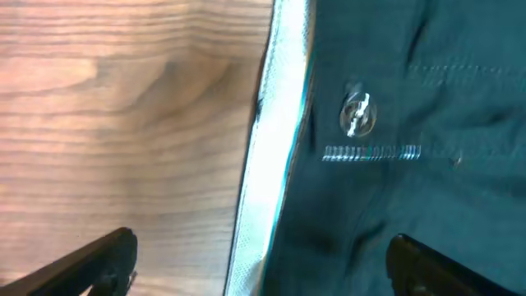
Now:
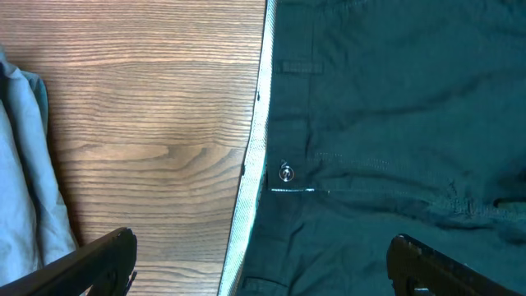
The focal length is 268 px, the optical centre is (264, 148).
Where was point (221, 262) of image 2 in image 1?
[221, 279]
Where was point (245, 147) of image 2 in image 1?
[260, 59]
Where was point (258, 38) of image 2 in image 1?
out of view
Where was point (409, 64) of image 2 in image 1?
out of view
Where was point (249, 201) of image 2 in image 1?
[270, 176]
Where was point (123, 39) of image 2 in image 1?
out of view
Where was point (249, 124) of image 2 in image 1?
[268, 3]
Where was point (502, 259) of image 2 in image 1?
out of view
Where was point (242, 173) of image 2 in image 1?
[255, 118]
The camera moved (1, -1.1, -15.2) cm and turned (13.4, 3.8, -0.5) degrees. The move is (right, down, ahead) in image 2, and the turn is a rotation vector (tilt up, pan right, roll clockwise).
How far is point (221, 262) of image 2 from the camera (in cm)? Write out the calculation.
Match in image 1: (221, 279)
Lens distortion: small
Corrected for the turn = (221, 279) rotated by (-13.4, -3.8, 0.5) degrees = (192, 371)
Parallax in y = 371 - 262 = 109 px
Pixels from centre = 371 - 148 = 223 px
Depth = (focal length * move down - pixels from centre * move ahead) / parallax = (268 * (-1.1) - 223 * (-15.2)) / 109 = (-294.8 - (-3389.6)) / 109 = 3094.8 / 109 = 28.4 cm
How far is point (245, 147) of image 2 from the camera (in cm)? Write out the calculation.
Match in image 1: (260, 59)
Lens distortion: small
Corrected for the turn = (260, 59) rotated by (-13.4, -3.8, 0.5) degrees = (243, 124)
Parallax in y = 124 - 147 = -23 px
Pixels from centre = 124 - 148 = -24 px
Depth = (focal length * move down - pixels from centre * move ahead) / parallax = (268 * (-1.1) - (-24) * (-15.2)) / (-23) = (-294.8 - 364.8) / (-23) = -659.6 / (-23) = 28.7 cm
